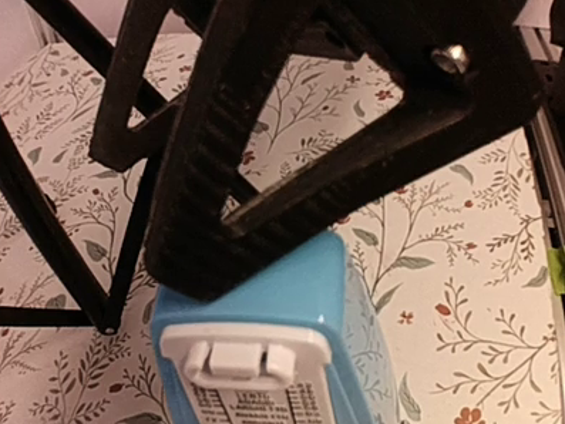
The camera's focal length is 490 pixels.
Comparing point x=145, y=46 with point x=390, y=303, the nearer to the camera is point x=145, y=46.
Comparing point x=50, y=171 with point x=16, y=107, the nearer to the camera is point x=50, y=171.
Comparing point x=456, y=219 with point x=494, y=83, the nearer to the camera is point x=494, y=83.
